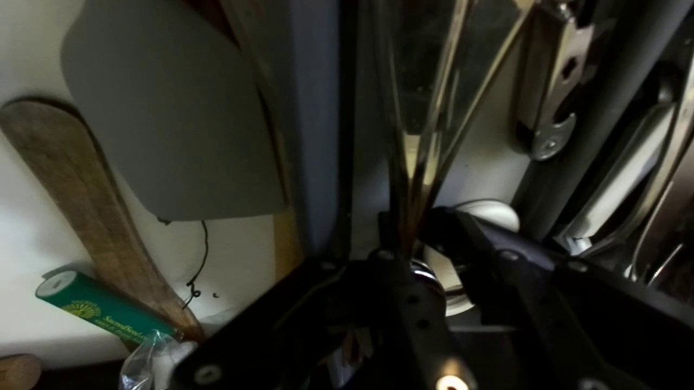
Query: Which one's nearer, the wooden utensil near (82, 190) or the grey flat blade near (178, 124)?
Result: The grey flat blade.
Query: am i right that the dark utensil near (433, 102) is further from camera than the green tube near (103, 309)
Yes or no?
Result: No.
Query: Which would the camera see as farther away: the point at (86, 325) or the point at (55, 258)?
Result: The point at (86, 325).
Query: Does the point at (608, 212) lie farther from the camera than the point at (572, 315)? Yes or no?
Result: Yes.
Query: How far apart, point to point, are the dark utensil near (433, 102) and the wooden utensil near (82, 190) in metres? Round it.
Result: 0.14 meters.
